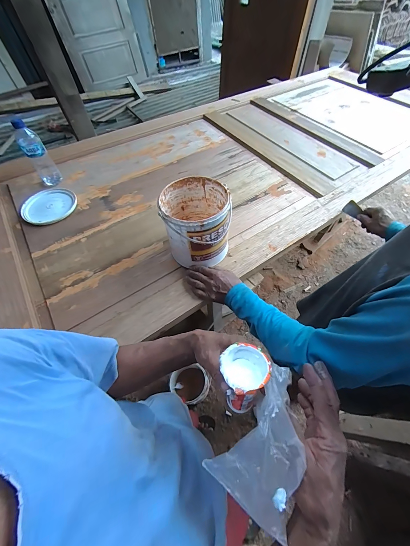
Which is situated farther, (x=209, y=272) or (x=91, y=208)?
(x=91, y=208)

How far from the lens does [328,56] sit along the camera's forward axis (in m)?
1.85

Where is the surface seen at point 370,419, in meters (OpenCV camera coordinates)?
(0.742, 0.646, 1.057)

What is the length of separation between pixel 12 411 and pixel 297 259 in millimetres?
1741

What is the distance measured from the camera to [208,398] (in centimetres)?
131.3

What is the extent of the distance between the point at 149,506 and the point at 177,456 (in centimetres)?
10.8

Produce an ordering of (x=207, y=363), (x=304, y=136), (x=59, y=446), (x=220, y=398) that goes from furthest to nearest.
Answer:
(x=220, y=398)
(x=304, y=136)
(x=207, y=363)
(x=59, y=446)

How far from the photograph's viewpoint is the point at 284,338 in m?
0.47

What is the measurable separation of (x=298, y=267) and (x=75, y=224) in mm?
1433

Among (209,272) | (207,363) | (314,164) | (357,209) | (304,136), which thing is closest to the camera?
(207,363)

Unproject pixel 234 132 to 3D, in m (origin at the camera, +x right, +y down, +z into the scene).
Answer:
(0.147, -0.699, 1.108)

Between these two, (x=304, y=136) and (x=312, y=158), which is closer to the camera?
(x=312, y=158)

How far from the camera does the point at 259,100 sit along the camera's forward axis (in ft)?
4.22

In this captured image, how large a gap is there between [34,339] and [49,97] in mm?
2675

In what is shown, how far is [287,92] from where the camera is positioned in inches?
52.76

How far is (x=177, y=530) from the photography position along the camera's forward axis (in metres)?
0.28

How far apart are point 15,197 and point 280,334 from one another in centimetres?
97.6

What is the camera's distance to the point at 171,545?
0.862 feet

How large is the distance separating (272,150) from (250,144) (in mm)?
104

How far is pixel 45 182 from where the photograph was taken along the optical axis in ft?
2.90

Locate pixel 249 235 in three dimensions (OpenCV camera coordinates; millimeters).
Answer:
(152, -127, 766)

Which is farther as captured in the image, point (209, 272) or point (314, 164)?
point (314, 164)

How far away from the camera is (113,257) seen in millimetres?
732
